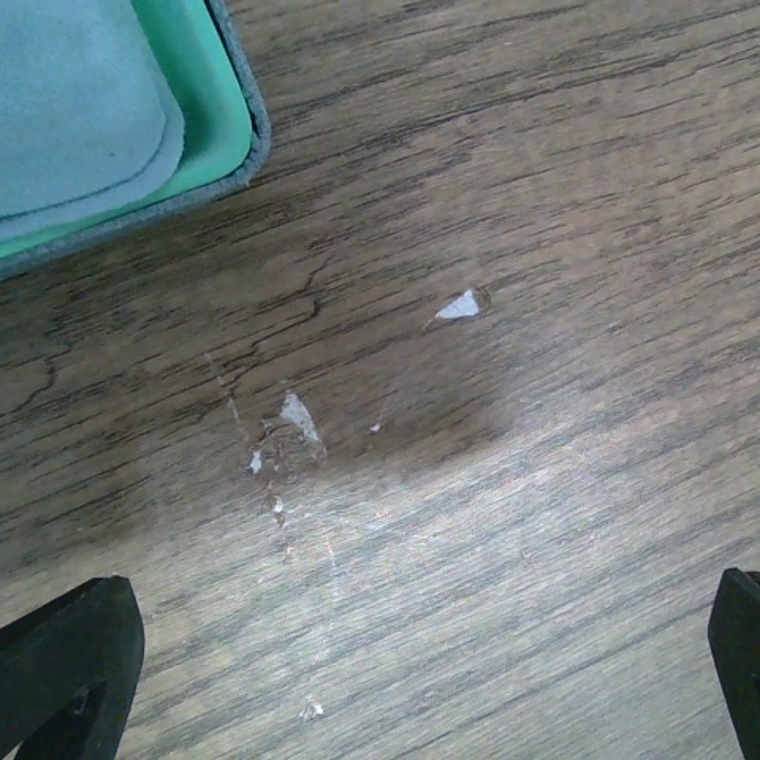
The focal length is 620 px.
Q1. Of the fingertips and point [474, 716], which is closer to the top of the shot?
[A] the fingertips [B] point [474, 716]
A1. A

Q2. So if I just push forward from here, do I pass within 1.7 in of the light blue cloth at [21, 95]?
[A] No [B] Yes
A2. A

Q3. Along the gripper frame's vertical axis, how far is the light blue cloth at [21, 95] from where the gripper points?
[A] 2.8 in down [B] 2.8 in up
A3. B

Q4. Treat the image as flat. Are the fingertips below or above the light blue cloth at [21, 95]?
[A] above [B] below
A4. B

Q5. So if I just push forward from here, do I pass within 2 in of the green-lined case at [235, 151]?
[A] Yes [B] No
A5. B

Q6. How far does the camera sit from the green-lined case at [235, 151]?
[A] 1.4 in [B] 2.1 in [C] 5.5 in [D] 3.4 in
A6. D

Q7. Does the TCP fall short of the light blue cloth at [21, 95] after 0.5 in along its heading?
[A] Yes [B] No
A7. A

